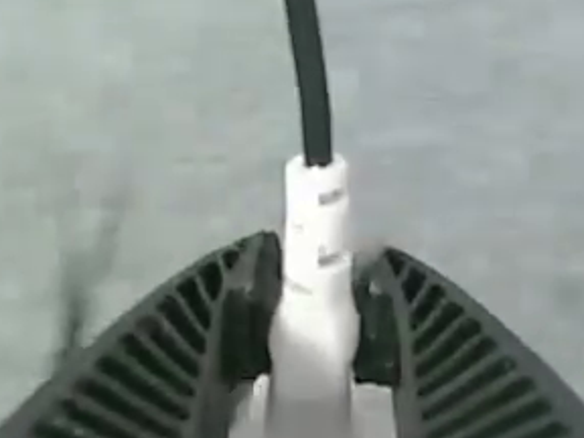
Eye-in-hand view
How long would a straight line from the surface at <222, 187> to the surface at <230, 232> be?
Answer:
The 3D distance between the surface at <222, 187> and the surface at <230, 232> comes to 24mm.
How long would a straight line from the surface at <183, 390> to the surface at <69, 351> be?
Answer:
The 3D distance between the surface at <183, 390> and the surface at <69, 351> comes to 272mm.
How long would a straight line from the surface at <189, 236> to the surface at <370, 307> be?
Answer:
The 3D distance between the surface at <189, 236> and the surface at <370, 307> comes to 260mm.
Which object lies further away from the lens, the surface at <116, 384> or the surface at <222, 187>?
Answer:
Of the surface at <116, 384> and the surface at <222, 187>, the more remote from the camera is the surface at <222, 187>.
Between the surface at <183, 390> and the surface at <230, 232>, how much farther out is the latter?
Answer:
Measured from the camera, the surface at <230, 232> sits behind the surface at <183, 390> by 269mm.
